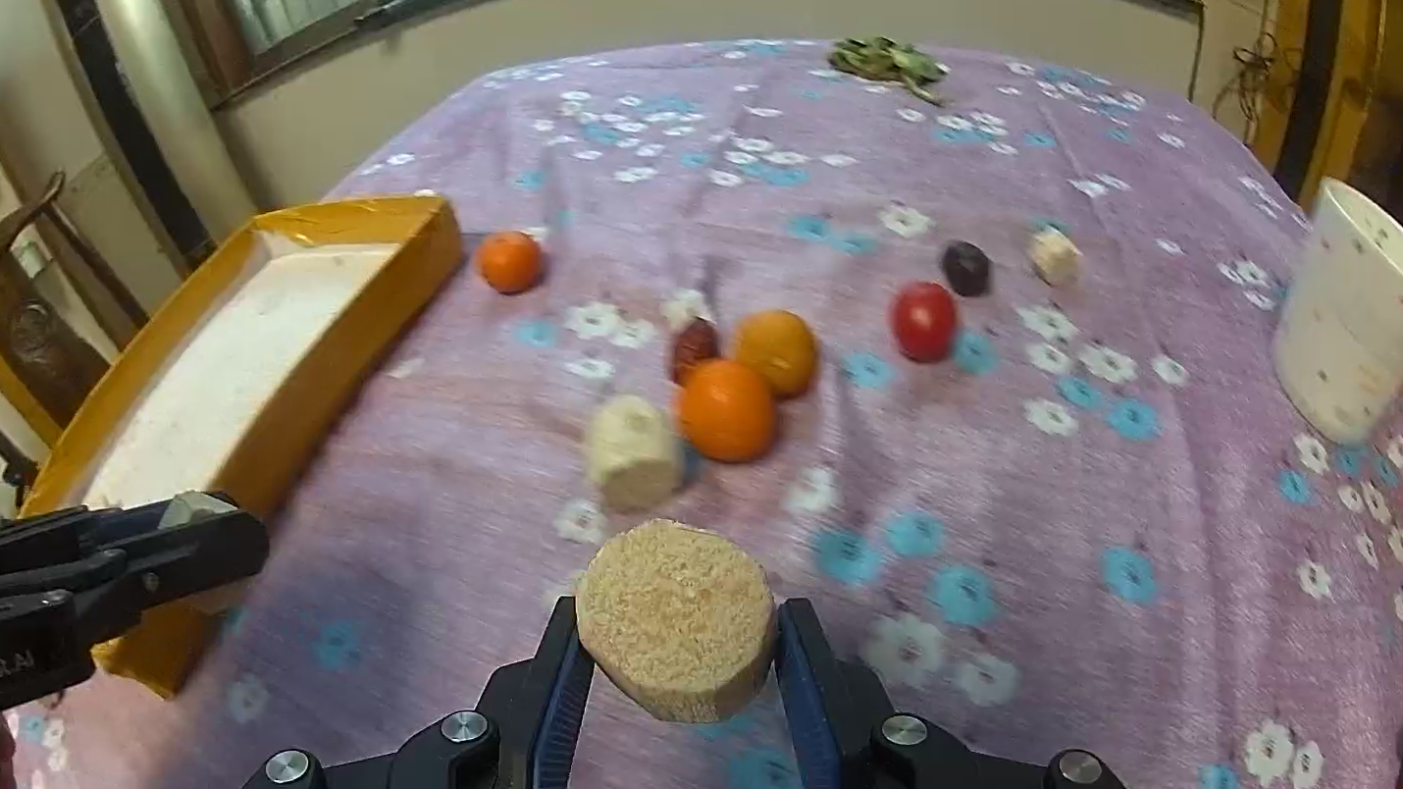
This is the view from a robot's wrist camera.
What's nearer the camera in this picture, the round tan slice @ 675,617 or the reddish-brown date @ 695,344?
round tan slice
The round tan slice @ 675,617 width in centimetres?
3.8
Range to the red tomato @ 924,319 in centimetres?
21.5
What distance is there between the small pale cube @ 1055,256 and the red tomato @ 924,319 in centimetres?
9.9
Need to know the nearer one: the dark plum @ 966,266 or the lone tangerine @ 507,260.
dark plum
